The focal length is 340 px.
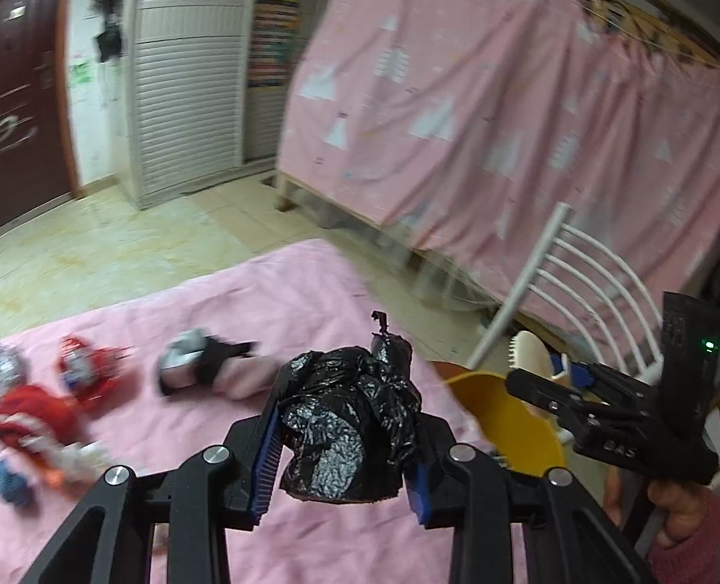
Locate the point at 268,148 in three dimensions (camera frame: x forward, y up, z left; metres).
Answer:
(2.290, 1.087, 0.672)

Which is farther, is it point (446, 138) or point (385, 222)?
point (385, 222)

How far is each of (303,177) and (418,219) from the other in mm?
672

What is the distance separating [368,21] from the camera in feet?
3.876

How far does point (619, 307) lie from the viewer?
101.9 centimetres

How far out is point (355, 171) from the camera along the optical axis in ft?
4.881

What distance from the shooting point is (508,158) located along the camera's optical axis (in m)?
1.182

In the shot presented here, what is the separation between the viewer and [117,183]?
75.11 inches

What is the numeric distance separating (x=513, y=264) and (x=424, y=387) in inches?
46.46

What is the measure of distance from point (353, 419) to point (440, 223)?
134.6 centimetres

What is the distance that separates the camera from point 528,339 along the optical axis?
8.64 inches

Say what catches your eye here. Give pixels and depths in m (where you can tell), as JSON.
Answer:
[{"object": "pink bed", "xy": [282, 573], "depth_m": 0.149}, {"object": "white chair", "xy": [571, 286]}, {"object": "brush", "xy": [527, 354], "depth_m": 0.212}, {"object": "red hat", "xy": [31, 417]}, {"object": "yellow bin", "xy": [511, 423], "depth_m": 0.465}, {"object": "crumpled black plastic bag", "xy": [349, 427], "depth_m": 0.086}]

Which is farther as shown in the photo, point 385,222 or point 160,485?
point 385,222

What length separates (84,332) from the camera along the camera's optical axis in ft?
0.790

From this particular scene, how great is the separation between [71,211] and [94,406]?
230.7 cm

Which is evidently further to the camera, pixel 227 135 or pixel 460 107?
pixel 227 135

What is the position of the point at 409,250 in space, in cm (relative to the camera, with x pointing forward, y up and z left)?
(147.4, 18.3, -22.2)

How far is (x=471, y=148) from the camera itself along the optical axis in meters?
1.205
